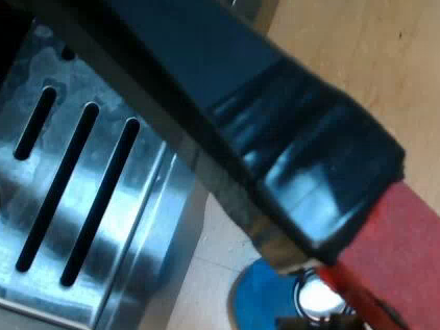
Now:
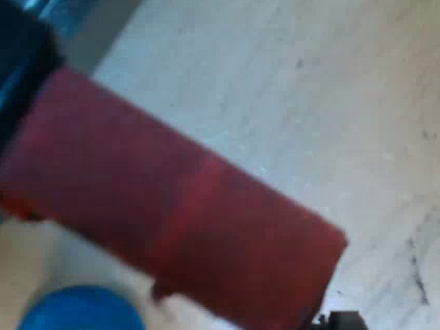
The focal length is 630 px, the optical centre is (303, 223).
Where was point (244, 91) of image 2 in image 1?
[361, 66]
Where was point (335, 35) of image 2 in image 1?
[423, 6]
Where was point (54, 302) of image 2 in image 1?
[264, 267]
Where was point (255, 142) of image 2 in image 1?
[381, 107]
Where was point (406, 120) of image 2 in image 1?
out of view
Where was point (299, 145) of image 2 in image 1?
[417, 102]
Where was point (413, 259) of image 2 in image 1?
out of view
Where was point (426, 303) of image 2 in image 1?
out of view
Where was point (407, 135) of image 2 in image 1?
out of view
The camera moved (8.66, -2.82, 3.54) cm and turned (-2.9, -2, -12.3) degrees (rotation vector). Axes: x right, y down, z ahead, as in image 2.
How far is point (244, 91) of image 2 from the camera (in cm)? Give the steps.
Same point in image 1: (361, 66)
Lens distortion: small
Without the rotation = (361, 66) rotated by (2.9, 2, 12.3) degrees = (420, 50)
Disparity in x = 420 - 244 = 176 px
Pixels from centre = 420 - 303 = 117 px
Depth = (focal length * move right - pixels from centre * move ahead) / disparity = (630 * 8.66 - 117 * 3.54) / 176 = (5455.8 - 414.18) / 176 = 5041.62 / 176 = 28.6 cm
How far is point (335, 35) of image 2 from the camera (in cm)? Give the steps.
Same point in image 1: (423, 6)
Lens distortion: small
Without the rotation = (423, 6) rotated by (2.9, 2, 12.3) degrees = (496, 2)
Disparity in x = 496 - 335 = 161 px
Pixels from centre = 496 - 303 = 193 px
Depth = (focal length * move right - pixels from centre * move ahead) / disparity = (630 * 8.66 - 193 * 3.54) / 161 = (5455.8 - 683.22) / 161 = 4772.58 / 161 = 29.6 cm
